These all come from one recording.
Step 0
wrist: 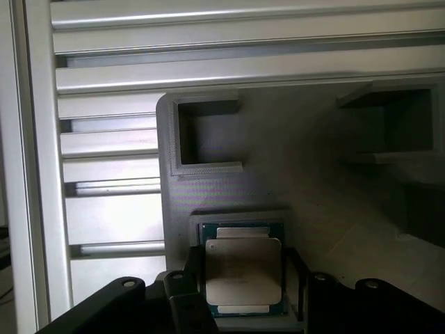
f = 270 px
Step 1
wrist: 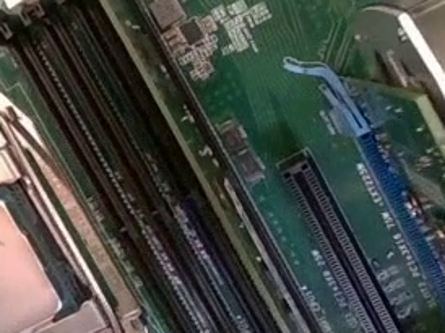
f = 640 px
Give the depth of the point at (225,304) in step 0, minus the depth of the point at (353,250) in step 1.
-24 millimeters
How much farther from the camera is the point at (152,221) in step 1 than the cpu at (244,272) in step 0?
30 millimeters
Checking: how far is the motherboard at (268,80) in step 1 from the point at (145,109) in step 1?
33 millimeters
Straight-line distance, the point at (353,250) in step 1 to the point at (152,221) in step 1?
53 millimeters
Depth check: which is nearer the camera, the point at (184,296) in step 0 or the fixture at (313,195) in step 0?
the point at (184,296) in step 0
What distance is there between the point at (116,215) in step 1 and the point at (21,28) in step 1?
57 millimeters
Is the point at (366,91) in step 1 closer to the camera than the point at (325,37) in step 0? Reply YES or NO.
YES
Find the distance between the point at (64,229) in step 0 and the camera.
172 millimeters
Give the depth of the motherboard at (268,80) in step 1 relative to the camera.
172 millimeters
